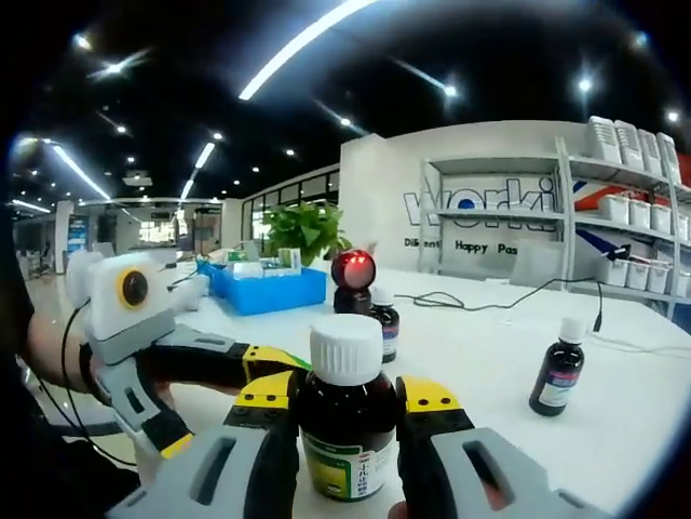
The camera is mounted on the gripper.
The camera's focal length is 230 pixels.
depth separation the white table at pixel column 475, row 336 to the point at column 416, row 148 (cm) = 239.6
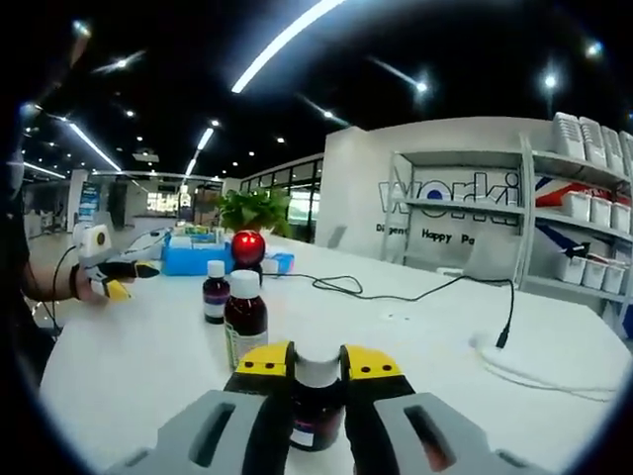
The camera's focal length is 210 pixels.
depth separation the medicine bottle at pixel column 315, row 396 to the point at column 161, row 209 (cm) = 451.8
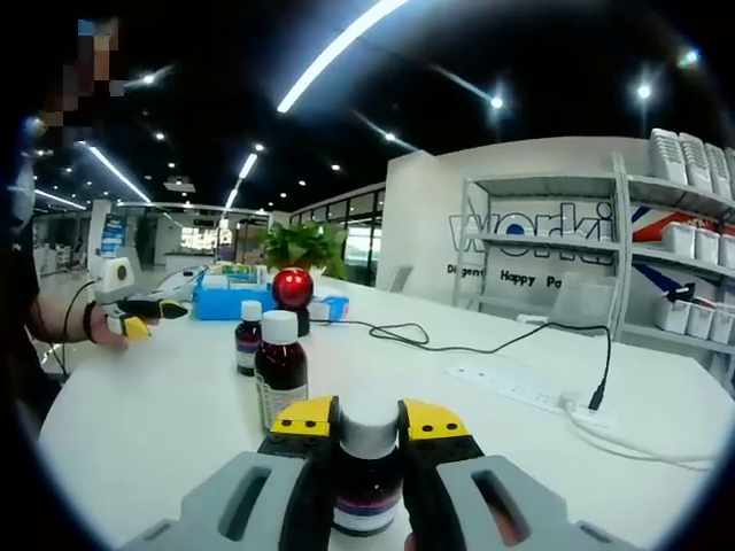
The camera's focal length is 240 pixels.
depth separation the point at column 280, row 480 to the medicine bottle at pixel column 368, row 482 (cm) = 4.4
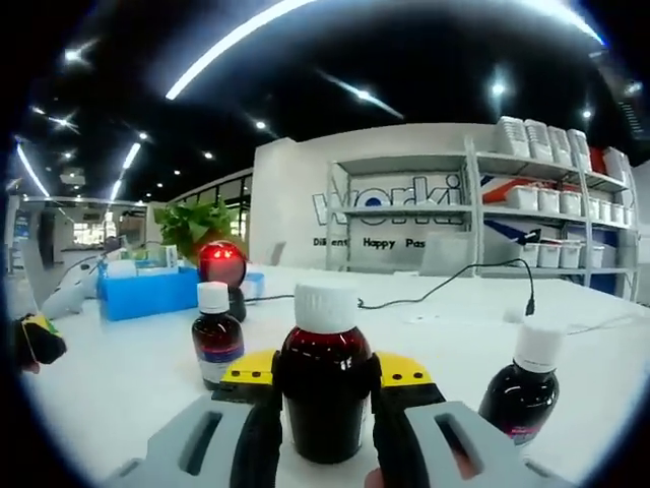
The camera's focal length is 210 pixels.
depth separation the red-lit scanner at pixel column 225, row 267 to the plant at pixel column 199, row 226 (cm) = 26.3
